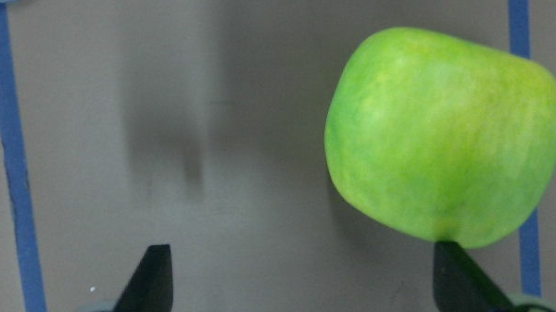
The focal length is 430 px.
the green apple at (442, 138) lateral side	Right
